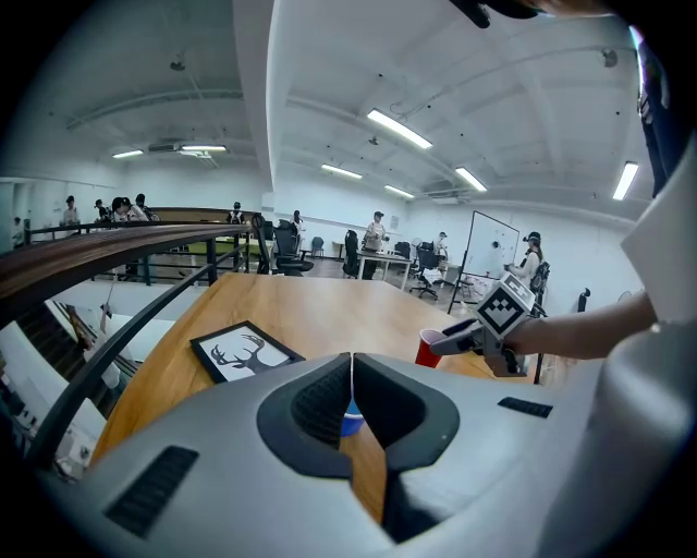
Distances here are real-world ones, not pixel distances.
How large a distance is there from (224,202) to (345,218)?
13.286 ft

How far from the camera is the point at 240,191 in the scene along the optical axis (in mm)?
4223

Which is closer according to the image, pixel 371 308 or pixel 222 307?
pixel 222 307

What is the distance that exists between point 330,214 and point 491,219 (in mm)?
4747

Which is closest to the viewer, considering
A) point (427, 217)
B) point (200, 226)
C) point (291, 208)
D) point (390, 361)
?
point (390, 361)

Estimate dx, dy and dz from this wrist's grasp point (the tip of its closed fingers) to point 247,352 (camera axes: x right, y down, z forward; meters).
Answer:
(-0.213, 0.102, 0.174)

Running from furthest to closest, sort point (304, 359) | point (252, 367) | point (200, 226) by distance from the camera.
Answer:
1. point (200, 226)
2. point (304, 359)
3. point (252, 367)

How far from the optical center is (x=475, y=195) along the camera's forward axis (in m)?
4.259

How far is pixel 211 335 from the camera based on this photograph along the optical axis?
0.294 metres

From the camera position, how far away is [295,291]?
0.687 meters

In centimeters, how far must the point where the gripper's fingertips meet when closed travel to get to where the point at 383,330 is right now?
41.2

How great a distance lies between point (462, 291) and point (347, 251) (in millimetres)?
3062

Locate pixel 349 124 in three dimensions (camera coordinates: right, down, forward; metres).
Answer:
(-0.011, -3.200, 2.760)

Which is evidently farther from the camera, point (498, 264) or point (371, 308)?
point (498, 264)

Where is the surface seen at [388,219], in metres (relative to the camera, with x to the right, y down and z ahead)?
(1.537, -2.234, 6.263)

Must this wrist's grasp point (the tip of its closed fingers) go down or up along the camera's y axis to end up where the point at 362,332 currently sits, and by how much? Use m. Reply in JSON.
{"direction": "down", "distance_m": 0.114}

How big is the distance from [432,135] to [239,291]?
4388 millimetres

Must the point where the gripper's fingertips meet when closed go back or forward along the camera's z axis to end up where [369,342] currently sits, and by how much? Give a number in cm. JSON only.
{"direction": "forward", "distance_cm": 31.0}

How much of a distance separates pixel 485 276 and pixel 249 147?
624.4 centimetres

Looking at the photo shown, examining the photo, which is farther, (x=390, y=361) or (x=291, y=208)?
(x=291, y=208)

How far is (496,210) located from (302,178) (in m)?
6.375

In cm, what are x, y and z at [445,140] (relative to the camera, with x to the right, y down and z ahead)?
(213.4, -301.0, 271.3)

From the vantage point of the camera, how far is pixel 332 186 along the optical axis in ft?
17.488

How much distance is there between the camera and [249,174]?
420.4 cm

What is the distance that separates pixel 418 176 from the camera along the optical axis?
4.756 meters

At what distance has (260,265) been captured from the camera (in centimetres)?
174.5

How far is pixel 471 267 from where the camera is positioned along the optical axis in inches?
84.10
